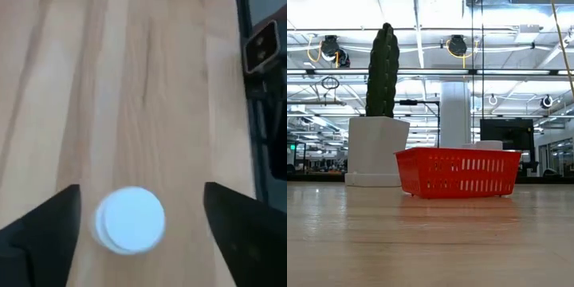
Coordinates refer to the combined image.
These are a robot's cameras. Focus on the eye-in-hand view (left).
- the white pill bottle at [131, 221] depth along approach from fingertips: 0.034 m
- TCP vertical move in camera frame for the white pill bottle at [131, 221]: Down
